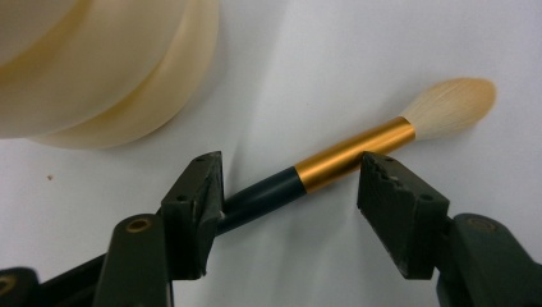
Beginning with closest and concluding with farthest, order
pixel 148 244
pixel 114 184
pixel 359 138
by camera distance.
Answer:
pixel 148 244 → pixel 359 138 → pixel 114 184

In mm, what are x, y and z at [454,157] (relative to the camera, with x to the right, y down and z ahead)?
(74, 2, 110)

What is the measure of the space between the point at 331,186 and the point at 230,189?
4.1 centimetres

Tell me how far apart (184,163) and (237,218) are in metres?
0.033

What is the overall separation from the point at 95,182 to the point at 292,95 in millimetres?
93

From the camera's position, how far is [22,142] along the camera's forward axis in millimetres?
123

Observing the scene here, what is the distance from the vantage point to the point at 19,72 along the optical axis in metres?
0.057

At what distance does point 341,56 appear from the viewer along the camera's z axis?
117 millimetres

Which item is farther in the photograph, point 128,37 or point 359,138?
point 359,138

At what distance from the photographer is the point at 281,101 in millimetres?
117

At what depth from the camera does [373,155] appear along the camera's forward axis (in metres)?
0.087

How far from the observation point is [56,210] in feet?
0.390

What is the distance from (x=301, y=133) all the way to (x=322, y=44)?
0.131 ft

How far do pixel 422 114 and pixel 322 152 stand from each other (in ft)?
0.126

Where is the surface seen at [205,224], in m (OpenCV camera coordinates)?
(-0.017, 0.019, 0.073)

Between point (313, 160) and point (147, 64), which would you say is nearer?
point (147, 64)

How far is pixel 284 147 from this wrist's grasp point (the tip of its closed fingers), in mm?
10

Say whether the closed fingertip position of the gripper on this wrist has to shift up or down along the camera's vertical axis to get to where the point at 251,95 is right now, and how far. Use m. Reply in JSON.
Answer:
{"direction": "up", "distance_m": 0.031}

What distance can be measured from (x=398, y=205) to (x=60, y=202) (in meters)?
0.133

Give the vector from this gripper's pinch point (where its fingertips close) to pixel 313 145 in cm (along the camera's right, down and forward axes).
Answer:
(0.7, -1.0, 0.1)

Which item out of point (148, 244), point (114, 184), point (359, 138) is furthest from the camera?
point (114, 184)

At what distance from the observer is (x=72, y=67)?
0.062 m

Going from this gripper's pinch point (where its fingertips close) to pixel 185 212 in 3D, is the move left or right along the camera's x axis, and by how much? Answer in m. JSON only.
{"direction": "left", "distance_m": 0.031}

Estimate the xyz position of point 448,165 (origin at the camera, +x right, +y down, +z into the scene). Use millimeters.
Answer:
(71, 5, 110)

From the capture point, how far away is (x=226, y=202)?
0.105 metres

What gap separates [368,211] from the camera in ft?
0.283

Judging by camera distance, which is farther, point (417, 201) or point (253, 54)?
point (253, 54)
